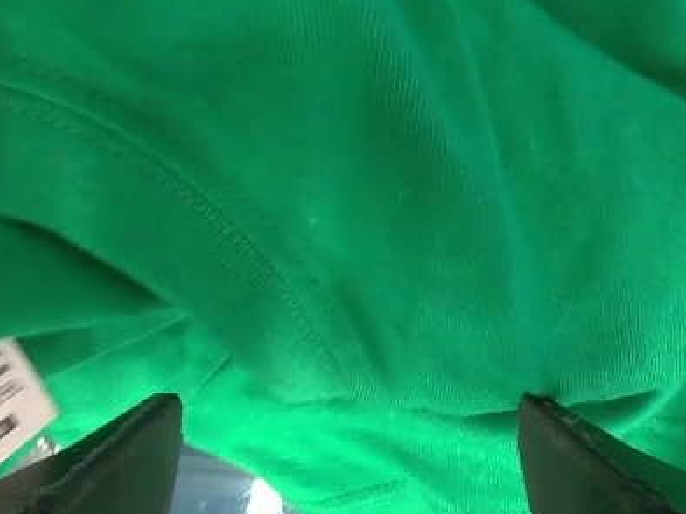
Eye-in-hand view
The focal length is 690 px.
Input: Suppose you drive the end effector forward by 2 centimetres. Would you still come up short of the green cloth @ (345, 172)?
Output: no
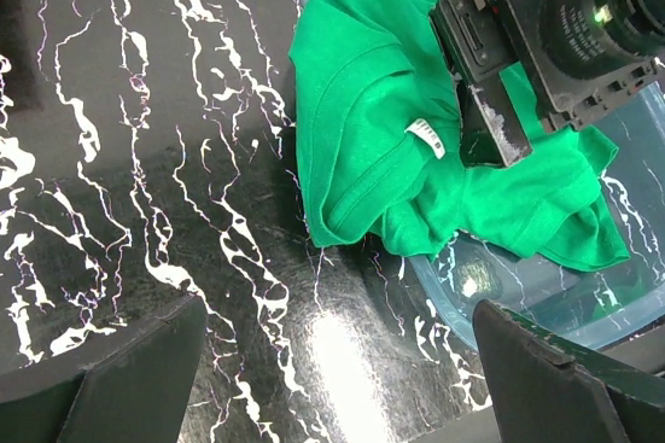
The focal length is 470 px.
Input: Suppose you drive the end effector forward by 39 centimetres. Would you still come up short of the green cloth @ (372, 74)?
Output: no
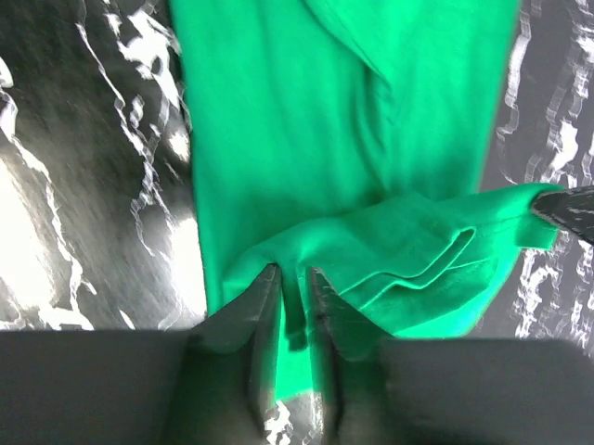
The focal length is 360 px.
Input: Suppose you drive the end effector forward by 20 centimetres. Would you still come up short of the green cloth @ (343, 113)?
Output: no
